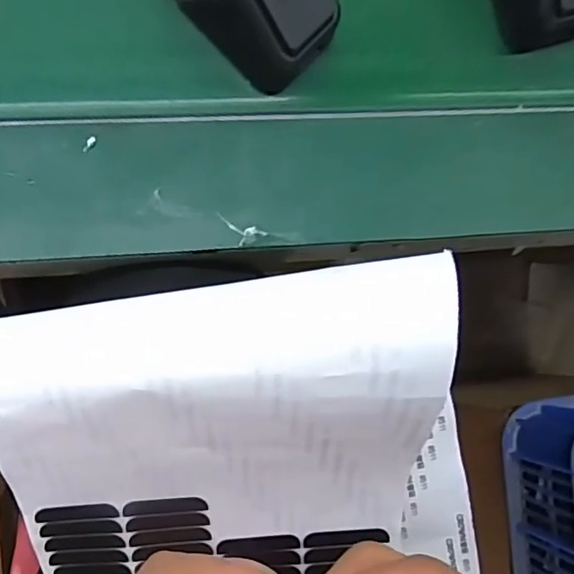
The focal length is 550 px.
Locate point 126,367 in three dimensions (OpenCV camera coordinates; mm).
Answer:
(-56, 29, 180)

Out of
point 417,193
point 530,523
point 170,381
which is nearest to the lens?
point 170,381

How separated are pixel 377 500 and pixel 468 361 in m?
0.89

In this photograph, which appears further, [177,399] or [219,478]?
[219,478]

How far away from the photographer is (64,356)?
7.15 inches

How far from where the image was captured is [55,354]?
0.18 meters

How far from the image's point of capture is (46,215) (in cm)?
20.9

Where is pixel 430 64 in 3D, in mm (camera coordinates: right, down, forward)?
(59, -93, 274)

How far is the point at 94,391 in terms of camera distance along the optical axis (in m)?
0.18

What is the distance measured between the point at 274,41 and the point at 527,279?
98.1 centimetres

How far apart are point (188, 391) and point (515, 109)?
0.19 meters

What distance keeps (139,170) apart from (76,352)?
79mm

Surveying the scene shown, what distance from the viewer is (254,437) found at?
0.658 ft

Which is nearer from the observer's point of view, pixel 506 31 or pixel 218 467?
pixel 218 467

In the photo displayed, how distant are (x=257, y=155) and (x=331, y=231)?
45mm

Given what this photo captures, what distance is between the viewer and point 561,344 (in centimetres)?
109.9

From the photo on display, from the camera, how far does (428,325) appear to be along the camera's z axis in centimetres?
18.0

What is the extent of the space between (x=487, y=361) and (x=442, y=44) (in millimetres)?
895

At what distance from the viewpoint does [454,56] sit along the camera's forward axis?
0.28 meters

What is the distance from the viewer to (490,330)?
1.08m

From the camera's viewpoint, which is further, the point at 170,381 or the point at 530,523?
the point at 530,523

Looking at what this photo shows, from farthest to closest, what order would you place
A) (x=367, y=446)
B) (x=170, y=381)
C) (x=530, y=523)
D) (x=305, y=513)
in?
(x=530, y=523) → (x=305, y=513) → (x=367, y=446) → (x=170, y=381)

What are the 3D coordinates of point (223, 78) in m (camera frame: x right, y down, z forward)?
(-0.029, -0.083, 0.244)
